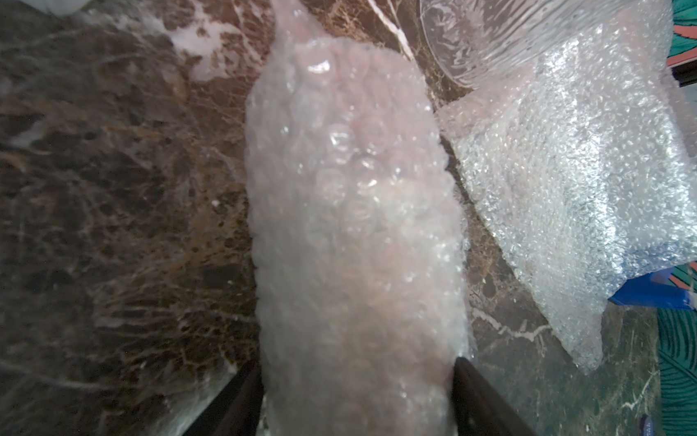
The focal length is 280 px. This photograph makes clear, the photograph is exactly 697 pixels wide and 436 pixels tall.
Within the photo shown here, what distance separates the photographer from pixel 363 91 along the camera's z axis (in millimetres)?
80

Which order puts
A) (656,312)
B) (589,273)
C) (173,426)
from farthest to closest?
1. (656,312)
2. (589,273)
3. (173,426)

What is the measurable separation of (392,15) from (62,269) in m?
0.188

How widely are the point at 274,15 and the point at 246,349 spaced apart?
13.7 centimetres

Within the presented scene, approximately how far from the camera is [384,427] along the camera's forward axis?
0.238 feet

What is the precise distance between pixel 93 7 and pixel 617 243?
423mm

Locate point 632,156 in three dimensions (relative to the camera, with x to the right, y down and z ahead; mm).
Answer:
(258, -52, 245)

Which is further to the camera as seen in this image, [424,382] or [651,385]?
[651,385]

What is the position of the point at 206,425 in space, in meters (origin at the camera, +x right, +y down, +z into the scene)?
(-0.034, 0.047, 0.068)

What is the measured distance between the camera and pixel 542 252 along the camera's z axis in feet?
0.800

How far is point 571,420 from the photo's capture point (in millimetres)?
270

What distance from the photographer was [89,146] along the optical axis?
3.60 inches

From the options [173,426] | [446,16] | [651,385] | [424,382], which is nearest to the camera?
[424,382]

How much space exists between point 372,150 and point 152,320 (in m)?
0.093

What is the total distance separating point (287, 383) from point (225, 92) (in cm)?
10.4

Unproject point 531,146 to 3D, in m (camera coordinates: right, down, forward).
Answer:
(0.163, -0.060, 0.243)

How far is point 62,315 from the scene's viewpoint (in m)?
0.087

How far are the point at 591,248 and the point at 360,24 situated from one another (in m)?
0.311

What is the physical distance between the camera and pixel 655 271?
11.39 inches

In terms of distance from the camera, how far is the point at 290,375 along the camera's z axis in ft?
0.258

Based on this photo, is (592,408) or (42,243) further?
(592,408)

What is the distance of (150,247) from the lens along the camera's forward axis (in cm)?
9.9

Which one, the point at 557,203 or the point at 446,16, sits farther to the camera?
the point at 557,203
